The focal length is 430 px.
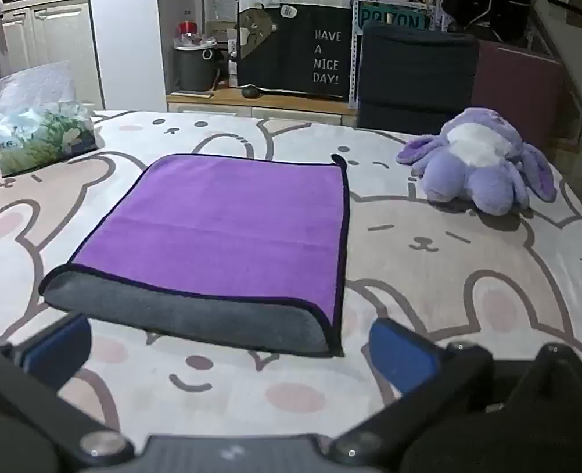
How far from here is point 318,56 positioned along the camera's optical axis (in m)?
2.141

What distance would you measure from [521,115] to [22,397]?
7.143ft

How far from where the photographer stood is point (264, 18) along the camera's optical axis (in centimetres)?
207.2

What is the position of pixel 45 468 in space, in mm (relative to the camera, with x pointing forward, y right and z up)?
(45, -32, -32)

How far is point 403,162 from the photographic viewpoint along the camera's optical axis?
26.15 inches

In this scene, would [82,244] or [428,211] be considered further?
[428,211]

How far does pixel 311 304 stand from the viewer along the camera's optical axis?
1.241 feet

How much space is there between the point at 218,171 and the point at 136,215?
146 mm

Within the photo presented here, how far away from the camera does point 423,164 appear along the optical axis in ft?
2.041

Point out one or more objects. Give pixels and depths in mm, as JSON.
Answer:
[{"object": "towel", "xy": [221, 244], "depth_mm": 483}]

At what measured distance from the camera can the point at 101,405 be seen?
30.9 cm

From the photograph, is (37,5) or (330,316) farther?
(37,5)

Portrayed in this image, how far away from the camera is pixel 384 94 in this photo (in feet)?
4.241

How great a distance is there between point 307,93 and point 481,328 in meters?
2.062

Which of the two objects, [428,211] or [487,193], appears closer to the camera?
[487,193]

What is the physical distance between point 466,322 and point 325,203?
24.0cm

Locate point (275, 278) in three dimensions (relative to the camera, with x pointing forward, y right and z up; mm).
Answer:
(444, -16, -43)

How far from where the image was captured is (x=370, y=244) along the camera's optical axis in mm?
501
